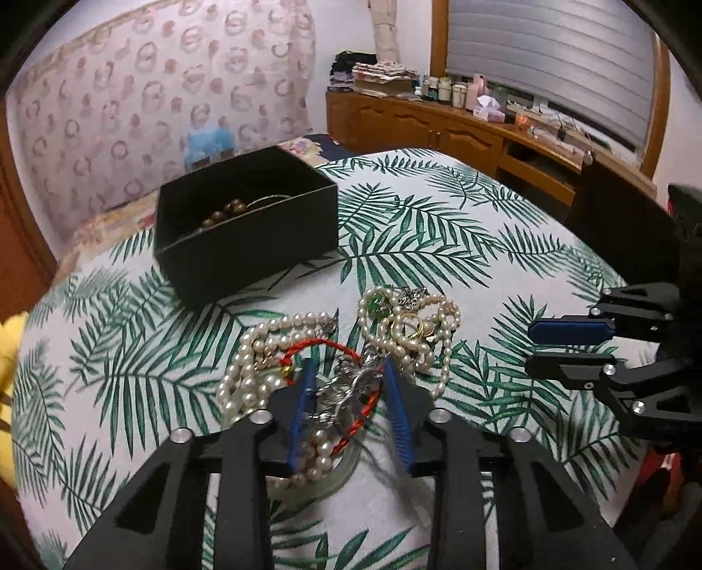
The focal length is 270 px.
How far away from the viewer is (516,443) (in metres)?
0.060

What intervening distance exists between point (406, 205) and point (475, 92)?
140.3cm

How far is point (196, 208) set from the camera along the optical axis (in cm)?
22.6

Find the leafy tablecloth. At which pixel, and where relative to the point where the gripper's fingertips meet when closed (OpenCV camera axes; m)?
(439, 246), offset (0.076, -0.079, 0.088)

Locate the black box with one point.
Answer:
(246, 228)

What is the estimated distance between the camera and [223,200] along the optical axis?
237 mm

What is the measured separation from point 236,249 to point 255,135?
199.9cm

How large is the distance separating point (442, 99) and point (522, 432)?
73.15 inches

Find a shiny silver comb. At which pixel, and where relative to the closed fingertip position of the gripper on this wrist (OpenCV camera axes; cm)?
[351, 388], offset (0.1, 0.8, -0.8)

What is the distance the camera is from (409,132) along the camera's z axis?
1318mm

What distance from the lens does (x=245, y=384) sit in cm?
12.2

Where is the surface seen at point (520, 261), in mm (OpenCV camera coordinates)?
(154, -33, 210)

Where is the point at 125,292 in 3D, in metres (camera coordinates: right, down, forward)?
(-0.205, -0.006, 0.182)

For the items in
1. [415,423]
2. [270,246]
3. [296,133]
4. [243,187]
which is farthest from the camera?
[296,133]

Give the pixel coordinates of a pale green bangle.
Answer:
[334, 478]

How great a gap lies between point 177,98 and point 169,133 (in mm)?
262

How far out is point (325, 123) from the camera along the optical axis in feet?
6.236

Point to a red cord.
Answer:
(325, 344)

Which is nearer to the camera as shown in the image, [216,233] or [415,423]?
[415,423]

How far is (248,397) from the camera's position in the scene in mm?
116

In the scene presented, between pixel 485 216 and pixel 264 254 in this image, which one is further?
pixel 485 216

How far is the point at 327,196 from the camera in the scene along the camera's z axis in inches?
6.78

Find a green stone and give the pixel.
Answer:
(376,303)
